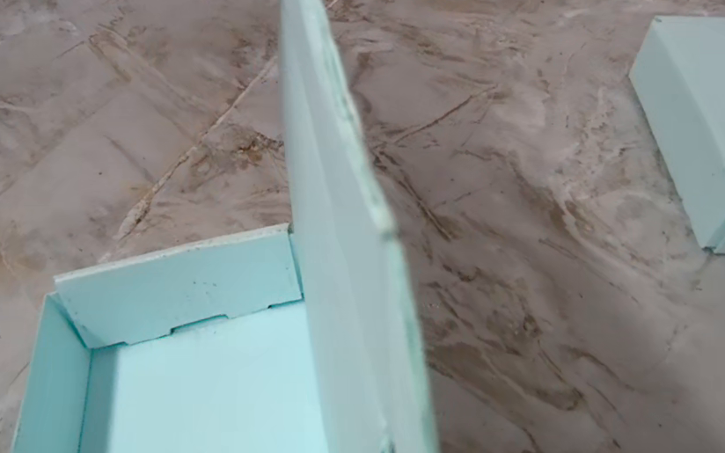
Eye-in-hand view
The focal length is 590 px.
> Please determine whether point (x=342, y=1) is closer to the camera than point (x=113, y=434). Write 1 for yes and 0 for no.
0
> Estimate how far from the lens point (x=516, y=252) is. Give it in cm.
30.4 centimetres
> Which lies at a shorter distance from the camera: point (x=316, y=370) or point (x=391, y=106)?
point (x=316, y=370)
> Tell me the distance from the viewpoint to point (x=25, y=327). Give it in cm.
28.4 centimetres
